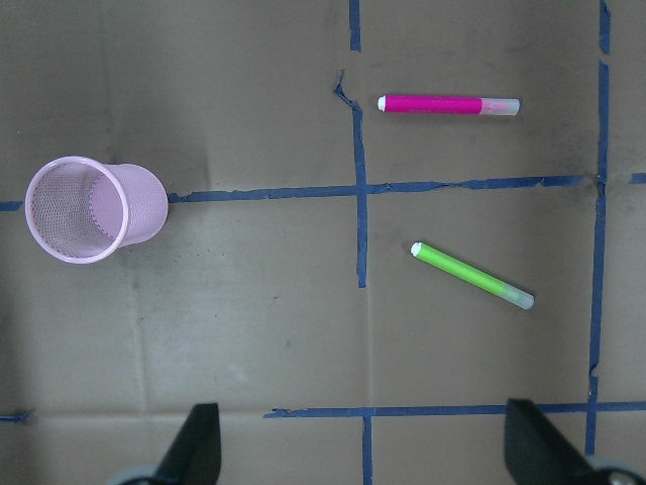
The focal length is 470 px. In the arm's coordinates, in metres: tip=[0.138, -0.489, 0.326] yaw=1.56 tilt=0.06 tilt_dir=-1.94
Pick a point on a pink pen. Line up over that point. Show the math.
Pink pen: pixel (449, 104)
Spot straight below the gripper: (355, 275)
Offset right in the image ≈ 0.091 m
Offset up in the image ≈ 0.168 m
Image right, in the arm's axes = (cos(yaw), sin(yaw)) = (cos(1.56), sin(1.56)) = (0.011, 1.000)
Image up, in the arm's axes = (-sin(yaw), cos(yaw)) = (-1.000, 0.011)
Move = offset right × image right + offset up × image up = 0.091 × (0.011, 1.000) + 0.168 × (-1.000, 0.011) = (-0.167, 0.093) m
New position = tip + move = (0.138, -0.489) + (-0.167, 0.093) = (-0.029, -0.396) m
Length of the move = √((-0.167)² + 0.093²) = 0.191 m
Lined up already (within 0.02 m)? 0.191 ≥ 0.02, so no
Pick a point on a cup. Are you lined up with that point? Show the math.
Cup: pixel (96, 209)
Spot straight below the gripper: (355, 275)
Offset right in the image ≈ -0.266 m
Offset up in the image ≈ 0.072 m
Image right, in the arm's axes = (cos(yaw), sin(yaw)) = (cos(1.56), sin(1.56)) = (0.011, 1.000)
Image up, in the arm's axes = (-sin(yaw), cos(yaw)) = (-1.000, 0.011)
Move = offset right × image right + offset up × image up = -0.266 × (0.011, 1.000) + 0.072 × (-1.000, 0.011) = (-0.075, -0.265) m
New position = tip + move = (0.138, -0.489) + (-0.075, -0.265) = (0.063, -0.754) m
Length of the move = √((-0.075)² + (-0.265)²) = 0.275 m
Lined up (within 0.02 m)? 0.275 ≥ 0.02, so no
